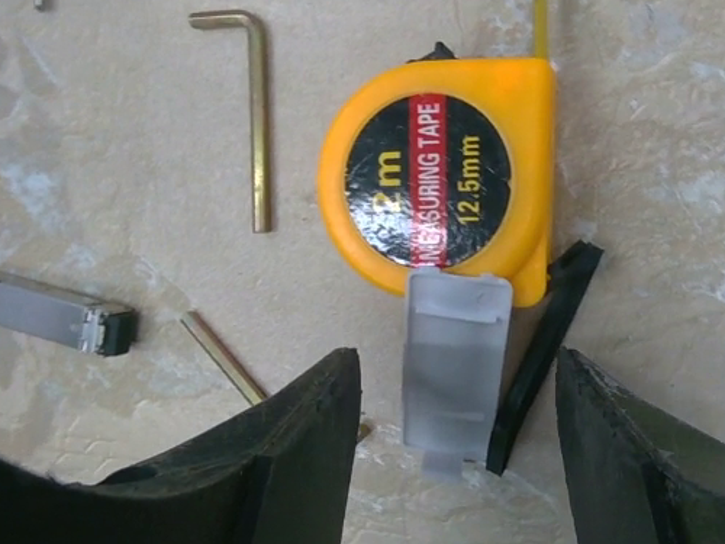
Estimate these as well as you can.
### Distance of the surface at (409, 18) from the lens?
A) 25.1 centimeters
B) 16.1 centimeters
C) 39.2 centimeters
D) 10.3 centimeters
B

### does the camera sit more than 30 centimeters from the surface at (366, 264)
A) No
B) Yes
A

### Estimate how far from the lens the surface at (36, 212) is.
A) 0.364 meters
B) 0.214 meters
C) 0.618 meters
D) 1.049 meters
B

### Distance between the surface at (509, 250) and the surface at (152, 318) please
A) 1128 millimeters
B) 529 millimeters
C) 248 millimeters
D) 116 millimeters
D

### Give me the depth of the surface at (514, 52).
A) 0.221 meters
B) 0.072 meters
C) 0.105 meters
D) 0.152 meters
D

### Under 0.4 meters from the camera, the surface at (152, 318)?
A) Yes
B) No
A

